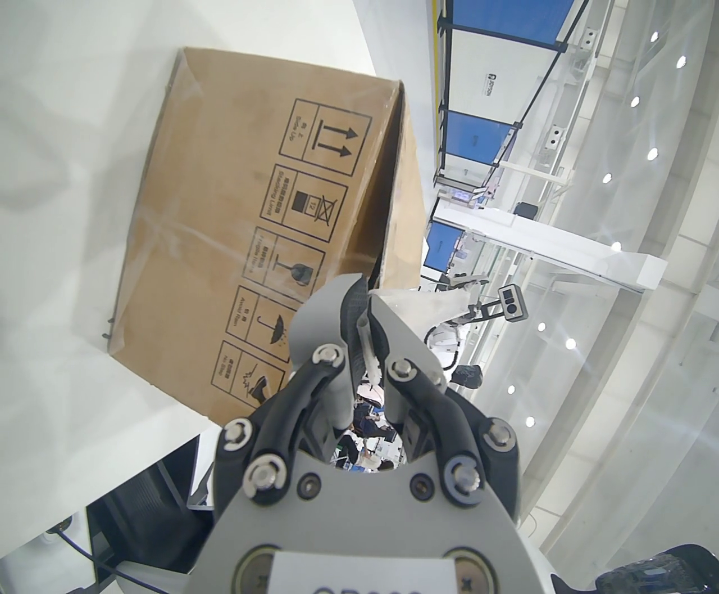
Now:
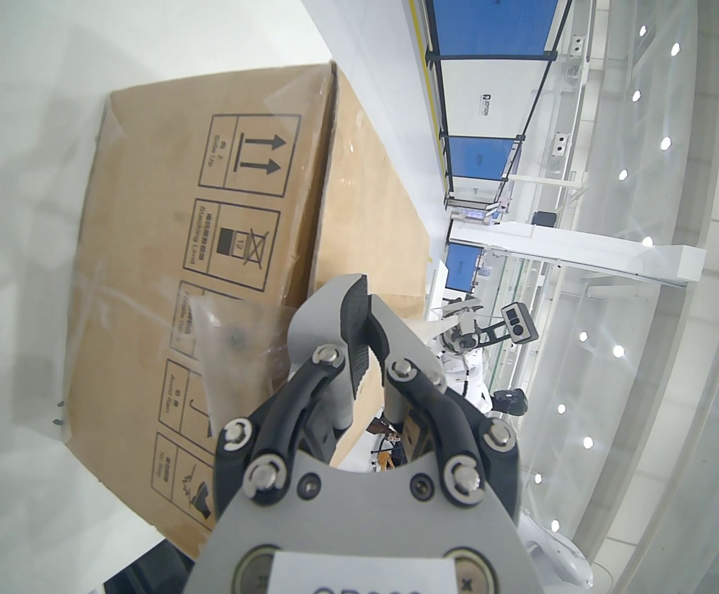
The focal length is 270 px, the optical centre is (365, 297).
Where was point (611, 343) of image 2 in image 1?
[565, 336]
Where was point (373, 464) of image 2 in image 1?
hidden
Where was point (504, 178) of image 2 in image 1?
[495, 163]
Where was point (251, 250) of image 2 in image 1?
[321, 211]
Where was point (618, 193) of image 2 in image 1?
[599, 195]
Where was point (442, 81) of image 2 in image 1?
[451, 51]
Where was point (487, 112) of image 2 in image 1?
[490, 92]
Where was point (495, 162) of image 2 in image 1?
[489, 145]
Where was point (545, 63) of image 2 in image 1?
[554, 53]
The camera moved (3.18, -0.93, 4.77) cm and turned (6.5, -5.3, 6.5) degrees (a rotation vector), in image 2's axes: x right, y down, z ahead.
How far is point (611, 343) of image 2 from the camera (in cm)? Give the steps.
In image 1: (565, 336)
Lens distortion: too large to triangulate
Estimated depth: about 535.3 cm
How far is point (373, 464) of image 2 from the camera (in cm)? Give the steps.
In image 1: hidden, so can't triangulate
Estimated depth: about 467.3 cm
